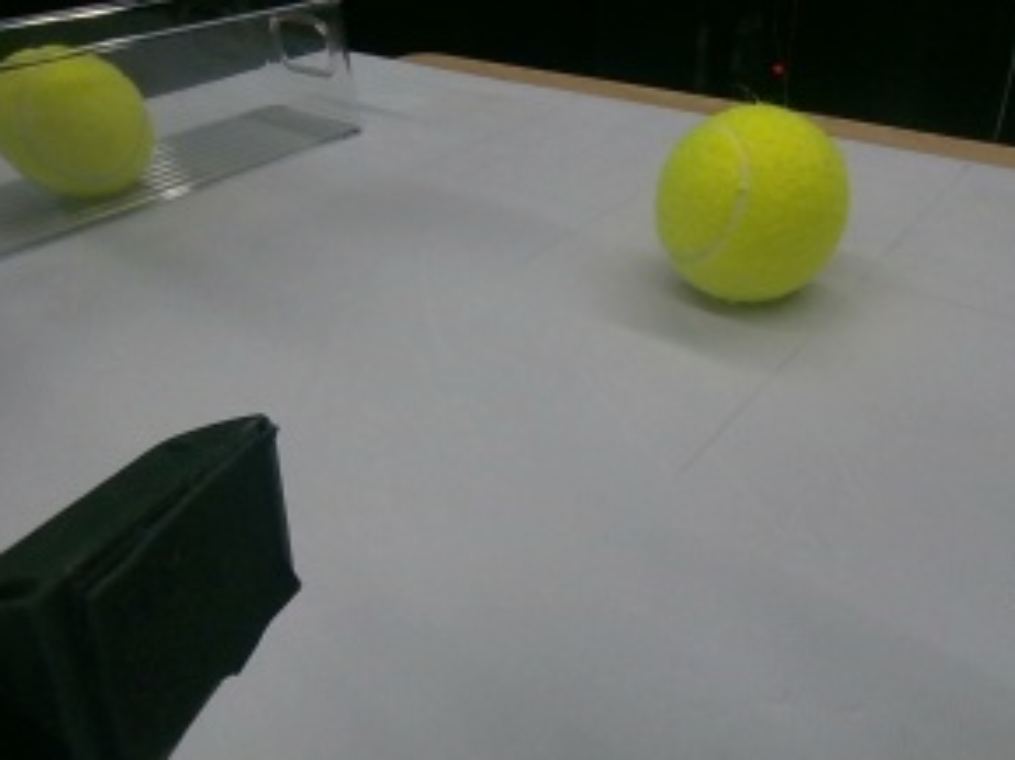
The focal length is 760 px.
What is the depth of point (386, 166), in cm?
40.3
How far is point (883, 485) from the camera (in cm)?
20.1
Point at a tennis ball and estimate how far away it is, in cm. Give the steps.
Location: (750, 187)
Edge pixels: (752, 106), (752, 299)
Span in the image = 299 − 106 = 193 px
Physical span ≈ 6.1 cm
Depth = focal length × physical span / span in the image = 760 × 6.1 / 193 = 24.0 cm
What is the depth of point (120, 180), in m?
0.35
